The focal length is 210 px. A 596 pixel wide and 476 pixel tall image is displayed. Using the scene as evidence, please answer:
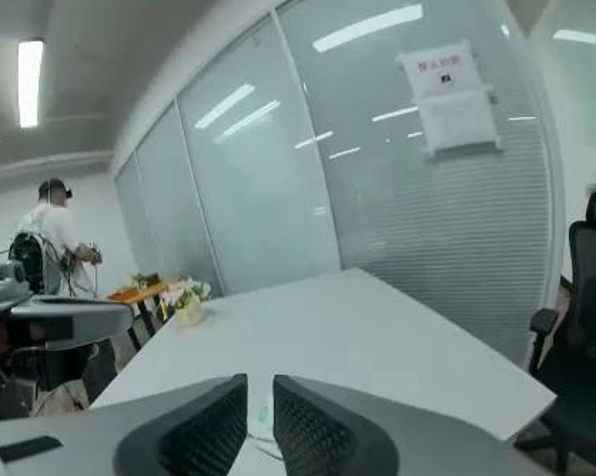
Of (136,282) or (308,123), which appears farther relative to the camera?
(136,282)

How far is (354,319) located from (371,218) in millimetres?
643

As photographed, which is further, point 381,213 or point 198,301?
point 381,213

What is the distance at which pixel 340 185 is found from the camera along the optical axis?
3.880 ft

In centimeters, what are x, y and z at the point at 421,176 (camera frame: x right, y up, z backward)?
(58.4, 30.3, -98.2)

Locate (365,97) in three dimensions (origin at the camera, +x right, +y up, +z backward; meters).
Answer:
(0.351, 0.706, -1.014)

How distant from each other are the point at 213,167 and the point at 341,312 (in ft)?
4.844

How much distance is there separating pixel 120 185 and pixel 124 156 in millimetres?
594

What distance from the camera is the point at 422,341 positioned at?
469 millimetres

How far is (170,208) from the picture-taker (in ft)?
6.792

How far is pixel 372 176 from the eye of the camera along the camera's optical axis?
3.586 feet

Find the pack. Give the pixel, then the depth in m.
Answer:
(263, 419), 0.296 m

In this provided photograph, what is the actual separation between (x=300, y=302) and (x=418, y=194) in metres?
0.757

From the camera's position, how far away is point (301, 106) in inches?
46.32

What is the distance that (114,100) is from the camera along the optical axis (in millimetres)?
2356

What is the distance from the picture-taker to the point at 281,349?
53.6 centimetres

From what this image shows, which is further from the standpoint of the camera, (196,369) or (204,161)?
(204,161)

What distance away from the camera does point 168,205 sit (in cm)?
207.7

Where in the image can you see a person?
(56, 237)
